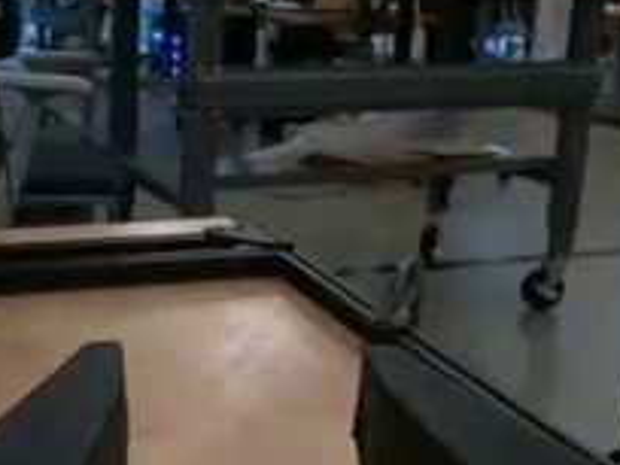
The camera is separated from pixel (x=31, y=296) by 74 centimeters.
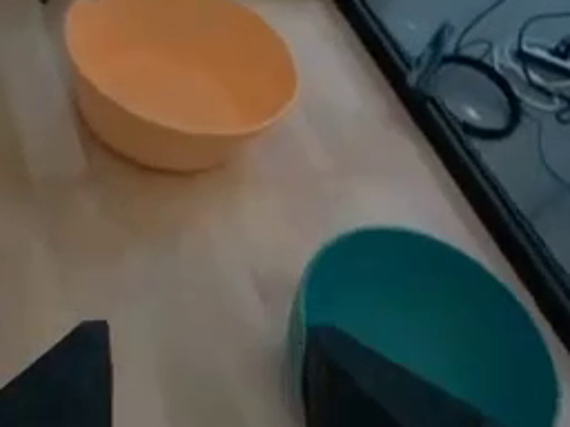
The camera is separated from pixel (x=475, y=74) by 231 centimeters.
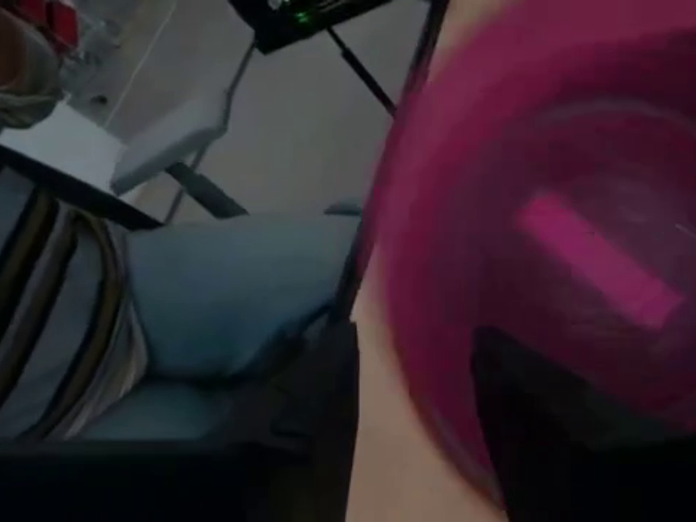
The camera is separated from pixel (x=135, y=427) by 55 centimeters.
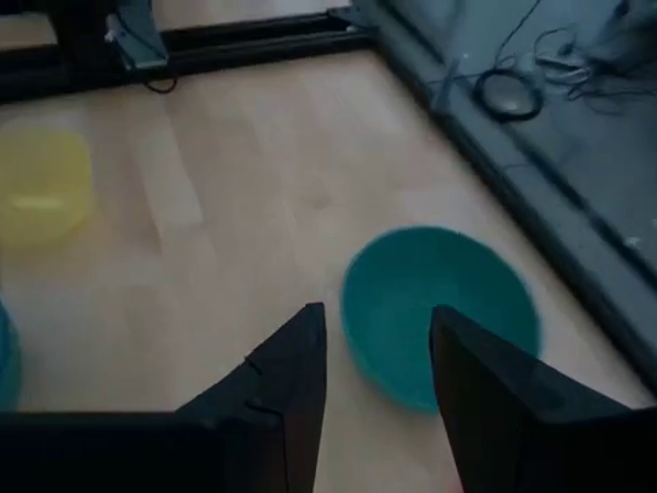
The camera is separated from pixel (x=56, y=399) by 32 centimeters.
